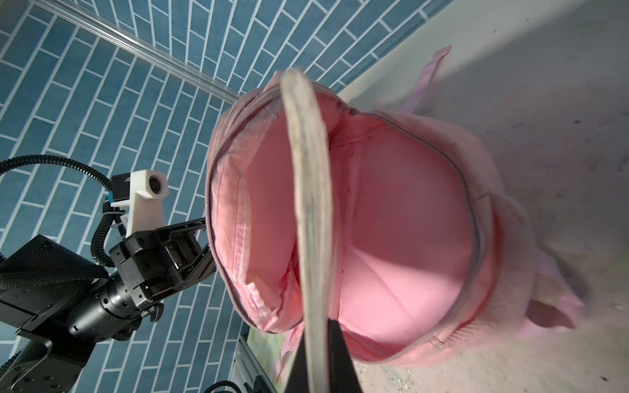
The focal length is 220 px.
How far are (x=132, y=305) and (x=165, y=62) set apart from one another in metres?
0.723

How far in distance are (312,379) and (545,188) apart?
270 mm

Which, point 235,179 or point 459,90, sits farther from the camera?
point 459,90

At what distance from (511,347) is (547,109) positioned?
0.731 ft

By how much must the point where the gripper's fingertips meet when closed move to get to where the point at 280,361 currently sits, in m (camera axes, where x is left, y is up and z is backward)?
(0.089, -0.285, -0.413)

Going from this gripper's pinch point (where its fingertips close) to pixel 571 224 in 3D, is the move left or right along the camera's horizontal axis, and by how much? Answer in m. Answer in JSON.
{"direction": "right", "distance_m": 0.219}

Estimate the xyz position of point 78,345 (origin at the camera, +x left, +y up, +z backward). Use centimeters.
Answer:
(25.2, -13.5, -22.9)

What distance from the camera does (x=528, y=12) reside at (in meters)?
0.266

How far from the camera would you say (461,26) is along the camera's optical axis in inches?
13.39

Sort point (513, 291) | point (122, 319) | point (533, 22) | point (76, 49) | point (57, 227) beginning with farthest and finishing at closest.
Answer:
point (76, 49), point (57, 227), point (533, 22), point (122, 319), point (513, 291)

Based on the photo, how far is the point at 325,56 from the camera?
55.9 centimetres

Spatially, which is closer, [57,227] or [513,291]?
[513,291]

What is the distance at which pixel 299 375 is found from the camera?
0.066 meters

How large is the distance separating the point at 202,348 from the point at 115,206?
0.629 meters

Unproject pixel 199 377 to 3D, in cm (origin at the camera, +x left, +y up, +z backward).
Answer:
(37.2, -49.6, -68.1)

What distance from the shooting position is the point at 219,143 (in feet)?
0.537

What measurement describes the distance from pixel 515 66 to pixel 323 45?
0.405 meters

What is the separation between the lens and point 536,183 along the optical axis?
0.217 meters

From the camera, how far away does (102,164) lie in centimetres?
59.2

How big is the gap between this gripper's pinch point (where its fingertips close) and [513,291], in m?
0.151

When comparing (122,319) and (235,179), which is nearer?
(235,179)

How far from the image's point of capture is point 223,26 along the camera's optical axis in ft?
1.760

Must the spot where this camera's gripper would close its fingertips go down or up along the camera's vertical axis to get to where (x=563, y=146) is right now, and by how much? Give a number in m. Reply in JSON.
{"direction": "up", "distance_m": 0.103}

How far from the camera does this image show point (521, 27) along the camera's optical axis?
268 mm

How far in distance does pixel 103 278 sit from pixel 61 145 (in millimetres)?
567

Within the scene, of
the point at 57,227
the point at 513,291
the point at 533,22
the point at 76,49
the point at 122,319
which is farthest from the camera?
the point at 76,49

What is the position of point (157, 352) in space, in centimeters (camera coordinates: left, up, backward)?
(46.5, -39.2, -62.7)
